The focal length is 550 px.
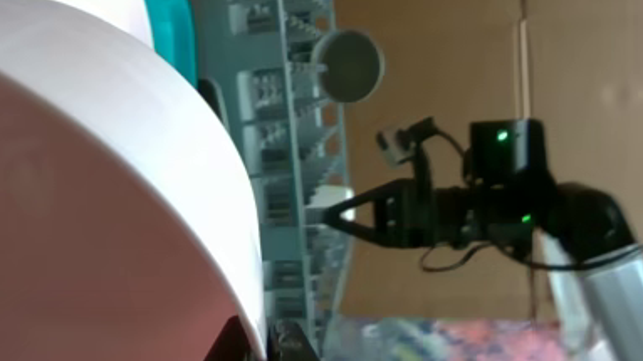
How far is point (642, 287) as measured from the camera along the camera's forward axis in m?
0.531

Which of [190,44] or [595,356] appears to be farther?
[595,356]

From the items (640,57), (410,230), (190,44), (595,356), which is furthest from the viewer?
(595,356)

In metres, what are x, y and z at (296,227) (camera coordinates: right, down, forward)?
(-0.026, 0.045, 0.532)

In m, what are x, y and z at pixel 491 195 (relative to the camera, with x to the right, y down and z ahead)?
(0.166, 0.014, 0.563)

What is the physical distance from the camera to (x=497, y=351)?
3.879 feet

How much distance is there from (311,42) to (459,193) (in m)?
0.407

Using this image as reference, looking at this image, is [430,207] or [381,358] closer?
[430,207]

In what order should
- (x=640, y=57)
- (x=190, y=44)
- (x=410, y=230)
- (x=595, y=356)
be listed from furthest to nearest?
(x=595, y=356), (x=640, y=57), (x=410, y=230), (x=190, y=44)

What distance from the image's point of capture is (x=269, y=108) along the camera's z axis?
52.5 cm

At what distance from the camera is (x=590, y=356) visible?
116.0 cm

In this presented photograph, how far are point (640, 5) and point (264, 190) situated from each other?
0.921 m

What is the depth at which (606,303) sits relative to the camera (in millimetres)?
536

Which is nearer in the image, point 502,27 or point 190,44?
point 190,44

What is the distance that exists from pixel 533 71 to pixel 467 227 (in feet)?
2.203

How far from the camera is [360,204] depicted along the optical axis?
54.3 centimetres

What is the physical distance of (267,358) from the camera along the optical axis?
81 millimetres

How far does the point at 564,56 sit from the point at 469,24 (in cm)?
19.2

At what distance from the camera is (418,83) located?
114.2cm

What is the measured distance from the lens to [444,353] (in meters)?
1.195

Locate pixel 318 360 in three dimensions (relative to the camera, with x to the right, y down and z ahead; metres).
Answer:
(-0.001, 0.025, 0.078)

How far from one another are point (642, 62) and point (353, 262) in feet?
2.236

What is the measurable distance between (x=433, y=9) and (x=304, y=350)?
3.723ft
